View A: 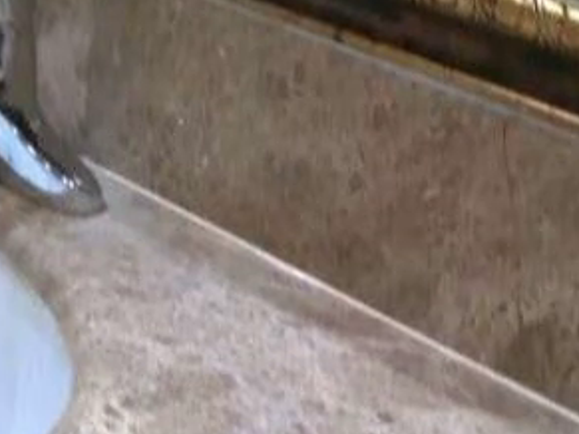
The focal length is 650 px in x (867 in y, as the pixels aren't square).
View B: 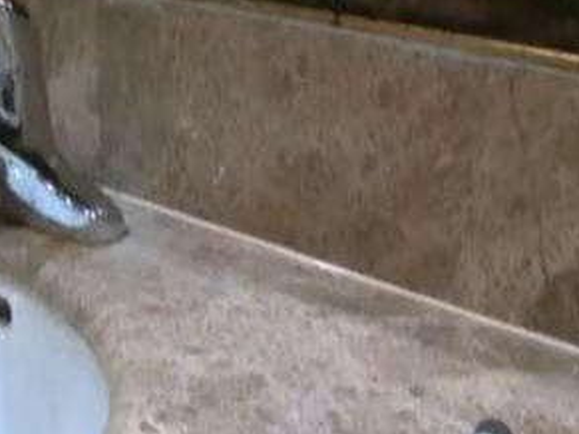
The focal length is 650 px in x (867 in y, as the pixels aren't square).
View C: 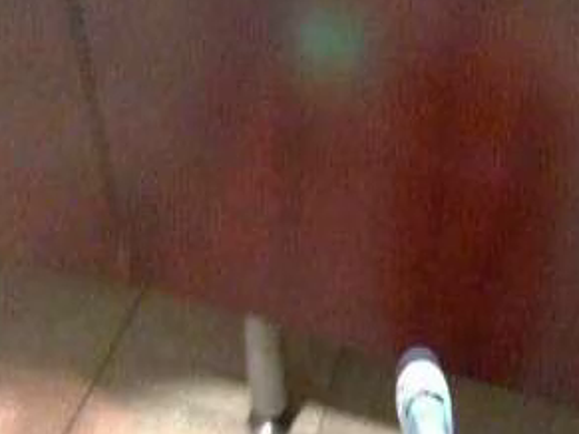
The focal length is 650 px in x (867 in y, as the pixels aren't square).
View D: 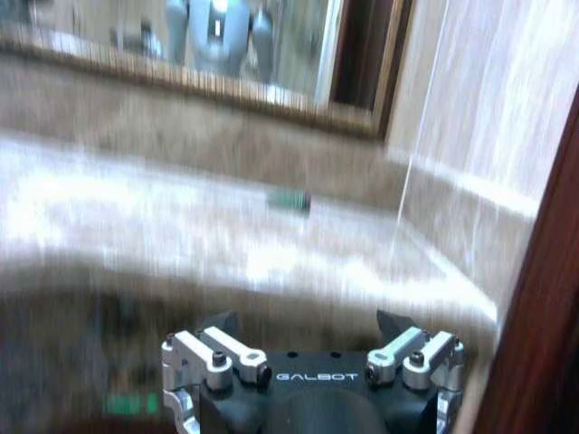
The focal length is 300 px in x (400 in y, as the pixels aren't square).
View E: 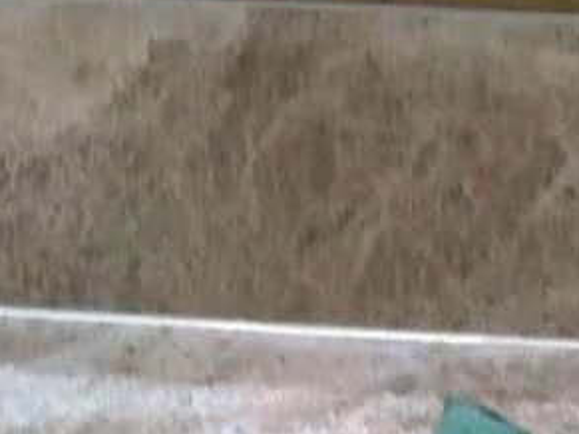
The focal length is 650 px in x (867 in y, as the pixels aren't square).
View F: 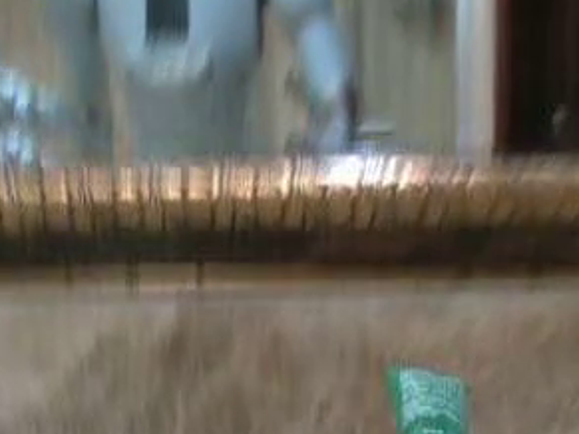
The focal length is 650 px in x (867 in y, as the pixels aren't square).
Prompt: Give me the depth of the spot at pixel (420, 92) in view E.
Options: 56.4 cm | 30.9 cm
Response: 30.9 cm

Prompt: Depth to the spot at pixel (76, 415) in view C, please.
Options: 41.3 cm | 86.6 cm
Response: 86.6 cm

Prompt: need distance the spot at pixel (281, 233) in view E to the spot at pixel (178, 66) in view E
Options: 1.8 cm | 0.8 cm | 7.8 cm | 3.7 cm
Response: 7.8 cm

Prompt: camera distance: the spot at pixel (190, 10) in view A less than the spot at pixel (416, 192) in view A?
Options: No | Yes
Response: No

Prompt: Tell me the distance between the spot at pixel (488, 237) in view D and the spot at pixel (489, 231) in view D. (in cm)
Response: 0.6 cm

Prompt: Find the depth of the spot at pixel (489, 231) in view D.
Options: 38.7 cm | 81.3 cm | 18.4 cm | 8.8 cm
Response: 38.7 cm

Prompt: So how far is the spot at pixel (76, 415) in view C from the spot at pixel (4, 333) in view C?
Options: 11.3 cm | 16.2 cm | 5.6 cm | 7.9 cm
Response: 16.2 cm

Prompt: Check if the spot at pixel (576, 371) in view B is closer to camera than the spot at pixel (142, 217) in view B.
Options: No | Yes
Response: Yes

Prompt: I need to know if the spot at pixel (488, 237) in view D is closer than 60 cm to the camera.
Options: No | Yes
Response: Yes

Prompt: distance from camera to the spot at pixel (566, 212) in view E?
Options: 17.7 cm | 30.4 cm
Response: 30.4 cm

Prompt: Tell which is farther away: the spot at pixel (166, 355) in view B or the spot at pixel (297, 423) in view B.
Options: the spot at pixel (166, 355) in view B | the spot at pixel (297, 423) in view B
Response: the spot at pixel (166, 355) in view B

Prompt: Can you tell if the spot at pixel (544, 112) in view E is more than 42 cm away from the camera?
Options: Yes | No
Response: No

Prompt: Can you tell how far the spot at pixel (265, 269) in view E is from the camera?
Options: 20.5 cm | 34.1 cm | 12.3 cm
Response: 34.1 cm

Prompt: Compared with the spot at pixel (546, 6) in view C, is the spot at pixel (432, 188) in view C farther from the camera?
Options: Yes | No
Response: Yes

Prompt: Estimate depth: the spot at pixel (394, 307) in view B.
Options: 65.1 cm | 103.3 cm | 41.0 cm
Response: 41.0 cm

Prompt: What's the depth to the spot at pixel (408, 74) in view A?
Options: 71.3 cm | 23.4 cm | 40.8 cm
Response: 40.8 cm

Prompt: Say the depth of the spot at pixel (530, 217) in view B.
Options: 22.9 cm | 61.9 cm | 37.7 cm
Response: 37.7 cm

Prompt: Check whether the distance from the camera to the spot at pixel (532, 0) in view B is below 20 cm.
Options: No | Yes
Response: No

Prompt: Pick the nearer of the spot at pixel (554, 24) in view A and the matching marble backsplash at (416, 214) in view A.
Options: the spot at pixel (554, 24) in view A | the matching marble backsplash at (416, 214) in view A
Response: the spot at pixel (554, 24) in view A

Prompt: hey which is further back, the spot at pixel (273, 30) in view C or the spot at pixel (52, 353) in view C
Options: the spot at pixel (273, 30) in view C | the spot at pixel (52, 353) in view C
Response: the spot at pixel (52, 353) in view C

